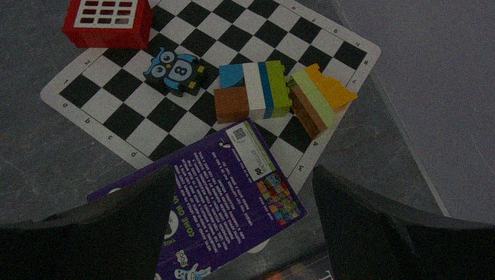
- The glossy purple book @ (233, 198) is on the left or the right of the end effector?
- Left.
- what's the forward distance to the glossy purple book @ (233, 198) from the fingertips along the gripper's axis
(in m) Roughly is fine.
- 0.04 meters.
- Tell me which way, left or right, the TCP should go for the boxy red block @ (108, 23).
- Left.
